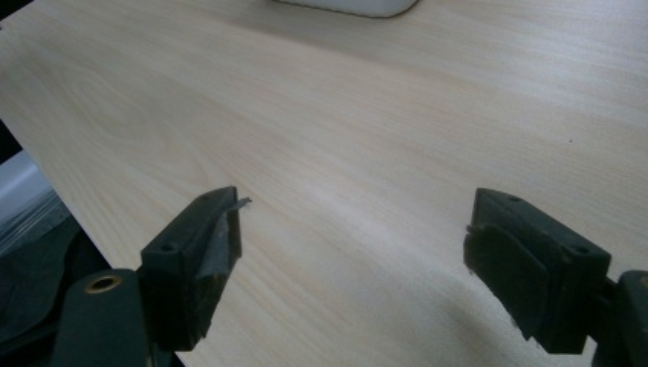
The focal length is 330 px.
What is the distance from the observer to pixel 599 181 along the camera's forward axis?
134 mm

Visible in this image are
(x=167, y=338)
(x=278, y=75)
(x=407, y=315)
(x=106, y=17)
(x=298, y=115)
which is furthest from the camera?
(x=106, y=17)

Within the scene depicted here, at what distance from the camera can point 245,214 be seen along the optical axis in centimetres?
16.7

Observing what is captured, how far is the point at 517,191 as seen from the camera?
0.461ft

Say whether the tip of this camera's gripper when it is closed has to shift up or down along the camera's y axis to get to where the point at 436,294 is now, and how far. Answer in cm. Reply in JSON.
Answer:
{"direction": "down", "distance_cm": 3.6}

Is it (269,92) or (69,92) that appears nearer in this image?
(269,92)

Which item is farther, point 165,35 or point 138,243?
point 165,35

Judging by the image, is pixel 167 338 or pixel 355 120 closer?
pixel 167 338

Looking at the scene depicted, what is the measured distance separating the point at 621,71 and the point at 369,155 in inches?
5.06

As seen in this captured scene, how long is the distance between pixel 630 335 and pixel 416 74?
164mm

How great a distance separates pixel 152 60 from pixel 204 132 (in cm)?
11.7

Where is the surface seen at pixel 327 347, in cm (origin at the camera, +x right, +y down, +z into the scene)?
(0.2, 6.2, 12.5)

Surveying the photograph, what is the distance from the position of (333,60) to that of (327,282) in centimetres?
14.5

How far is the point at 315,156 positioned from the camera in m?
0.18

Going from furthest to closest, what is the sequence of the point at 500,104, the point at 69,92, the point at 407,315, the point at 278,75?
1. the point at 69,92
2. the point at 278,75
3. the point at 500,104
4. the point at 407,315

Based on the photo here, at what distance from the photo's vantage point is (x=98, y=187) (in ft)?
0.67

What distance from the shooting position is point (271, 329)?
13.4 cm

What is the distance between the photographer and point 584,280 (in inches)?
2.40

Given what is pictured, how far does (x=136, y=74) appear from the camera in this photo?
0.27m

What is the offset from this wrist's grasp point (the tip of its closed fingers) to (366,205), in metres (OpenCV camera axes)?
(0.011, 0.004, 0.042)

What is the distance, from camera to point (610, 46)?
0.17 m

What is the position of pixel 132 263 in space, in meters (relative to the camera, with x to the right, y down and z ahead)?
(-0.097, 0.041, 0.167)

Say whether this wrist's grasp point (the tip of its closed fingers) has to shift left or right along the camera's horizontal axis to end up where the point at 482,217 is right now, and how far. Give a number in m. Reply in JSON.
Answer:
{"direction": "right", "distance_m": 0.033}

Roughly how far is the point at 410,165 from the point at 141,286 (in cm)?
12.5

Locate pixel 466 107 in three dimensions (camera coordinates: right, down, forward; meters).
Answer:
(0.074, -0.039, 0.171)

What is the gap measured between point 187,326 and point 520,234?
74 millimetres

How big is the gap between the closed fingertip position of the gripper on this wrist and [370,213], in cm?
4.2
